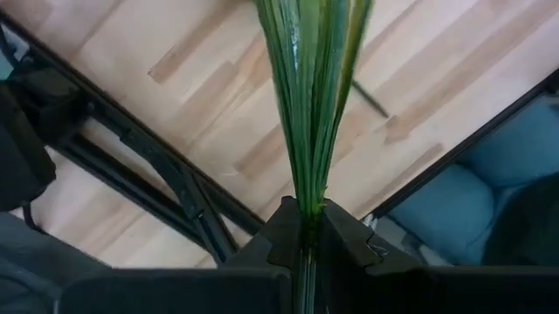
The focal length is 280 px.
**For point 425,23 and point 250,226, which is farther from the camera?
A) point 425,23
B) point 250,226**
B

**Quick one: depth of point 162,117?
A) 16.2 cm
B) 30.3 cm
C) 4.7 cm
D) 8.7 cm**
B

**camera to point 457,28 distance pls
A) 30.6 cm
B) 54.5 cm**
A

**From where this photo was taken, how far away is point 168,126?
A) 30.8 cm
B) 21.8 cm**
A

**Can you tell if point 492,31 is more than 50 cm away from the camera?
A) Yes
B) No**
B

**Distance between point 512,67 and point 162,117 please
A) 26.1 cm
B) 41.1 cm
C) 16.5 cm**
B

